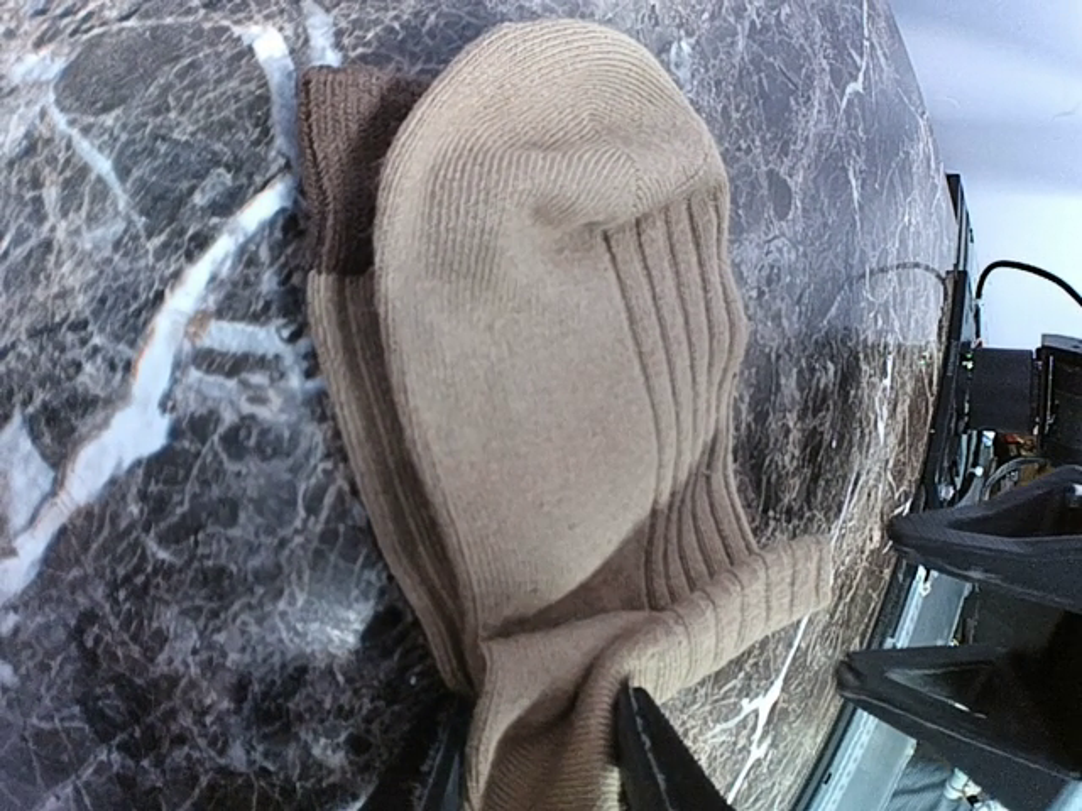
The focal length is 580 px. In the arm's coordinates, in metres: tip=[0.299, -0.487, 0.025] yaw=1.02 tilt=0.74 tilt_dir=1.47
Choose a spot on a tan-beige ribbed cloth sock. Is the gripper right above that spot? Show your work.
Tan-beige ribbed cloth sock: at (531, 359)
Where the gripper would land: (540, 715)
Error right in the picture ~ 0.002 m
Error up in the picture ~ 0.061 m
Picture right, in the arm's axes = (cos(yaw), sin(yaw)) = (cos(1.02), sin(1.02)) = (0.523, 0.852)
Picture up, in the arm's axes = (-sin(yaw), cos(yaw)) = (-0.852, 0.523)
Move = error right * picture right + error up * picture up = 0.002 * (0.523, 0.852) + 0.061 * (-0.852, 0.523) = (-0.051, 0.034) m
New position = tip + move = (0.299, -0.487) + (-0.051, 0.034) = (0.248, -0.453) m
Distance to move = sqrt((-0.051)**2 + 0.034**2) = 0.061 m
Lined up (within 0.02 m)? 0.061 >= 0.02, so no
